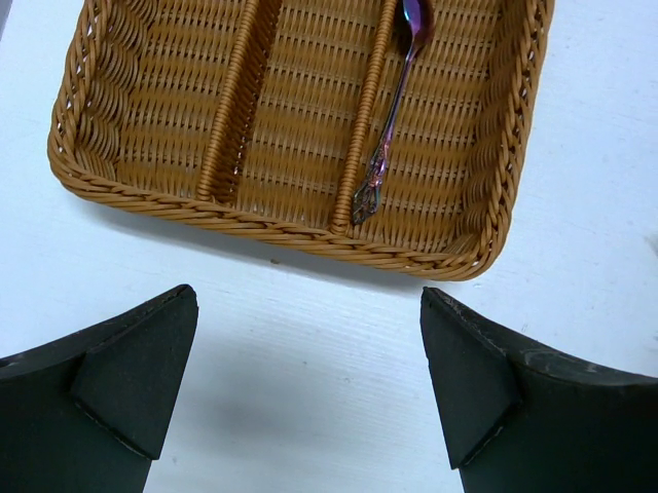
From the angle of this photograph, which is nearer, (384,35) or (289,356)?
(384,35)

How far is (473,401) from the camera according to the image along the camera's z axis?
0.096 metres

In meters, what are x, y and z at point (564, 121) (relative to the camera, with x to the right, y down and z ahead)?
(0.197, -0.104, 0.322)

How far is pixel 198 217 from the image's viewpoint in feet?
0.819

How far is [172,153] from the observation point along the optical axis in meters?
0.304

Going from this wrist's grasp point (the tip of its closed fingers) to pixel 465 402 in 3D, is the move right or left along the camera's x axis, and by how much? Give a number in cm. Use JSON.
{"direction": "right", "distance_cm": 4.2}

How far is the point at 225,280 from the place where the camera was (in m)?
0.306

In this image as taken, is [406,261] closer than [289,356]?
Yes

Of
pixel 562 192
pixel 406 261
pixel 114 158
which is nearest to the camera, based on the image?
pixel 406 261

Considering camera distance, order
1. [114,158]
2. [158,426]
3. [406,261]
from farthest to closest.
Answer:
[114,158] > [406,261] > [158,426]

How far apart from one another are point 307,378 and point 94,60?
0.261m

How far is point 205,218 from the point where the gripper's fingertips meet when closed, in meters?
0.126

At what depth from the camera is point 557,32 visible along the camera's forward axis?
32.7 centimetres

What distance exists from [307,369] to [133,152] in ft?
0.688

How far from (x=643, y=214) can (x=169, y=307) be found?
36.5 cm

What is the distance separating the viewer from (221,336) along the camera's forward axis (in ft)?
0.996

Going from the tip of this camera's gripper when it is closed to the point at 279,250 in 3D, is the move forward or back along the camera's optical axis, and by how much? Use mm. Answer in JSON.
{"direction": "forward", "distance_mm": 159}

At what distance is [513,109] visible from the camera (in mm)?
260

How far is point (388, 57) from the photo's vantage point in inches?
12.27

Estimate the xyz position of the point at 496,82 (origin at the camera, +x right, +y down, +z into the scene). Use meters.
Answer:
(0.127, -0.122, 0.290)

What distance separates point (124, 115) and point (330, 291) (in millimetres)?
203

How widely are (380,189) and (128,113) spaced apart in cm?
19.8

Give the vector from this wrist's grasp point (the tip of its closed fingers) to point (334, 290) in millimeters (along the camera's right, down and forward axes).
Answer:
(16, 13, 158)

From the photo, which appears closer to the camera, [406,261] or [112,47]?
[406,261]

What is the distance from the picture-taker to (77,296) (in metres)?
0.302

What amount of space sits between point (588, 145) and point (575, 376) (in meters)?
0.325

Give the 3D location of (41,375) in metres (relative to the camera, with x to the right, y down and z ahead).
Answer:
(-0.049, 0.022, 0.069)
